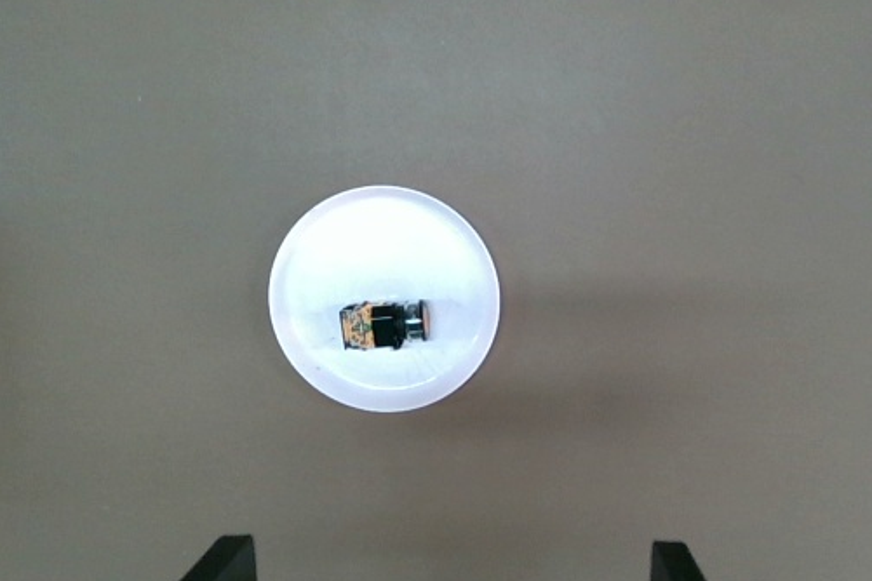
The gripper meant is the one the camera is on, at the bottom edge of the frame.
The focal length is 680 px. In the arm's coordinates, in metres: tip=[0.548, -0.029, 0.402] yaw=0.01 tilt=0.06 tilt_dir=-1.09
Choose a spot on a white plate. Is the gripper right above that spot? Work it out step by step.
White plate: at (382, 240)
Going straight down, the gripper lands at: (473, 305)
Gap right in the image ~ -0.073 m
Gap up in the image ~ 0.055 m
Image right, in the arm's axes = (cos(yaw), sin(yaw)) = (cos(0.01), sin(0.01)) = (1.000, 0.010)
Image up, in the arm's axes = (-sin(yaw), cos(yaw)) = (-0.010, 1.000)
Move = gap right * image right + gap up * image up = -0.073 * (1.000, 0.010) + 0.055 * (-0.010, 1.000) = (-0.074, 0.054) m
Target = tip + move = (0.548, -0.029) + (-0.074, 0.054) = (0.474, 0.025) m
Length of the move = sqrt((-0.074)**2 + 0.054**2) = 0.092 m
Lined up (within 0.02 m)? 0.092 >= 0.02, so no
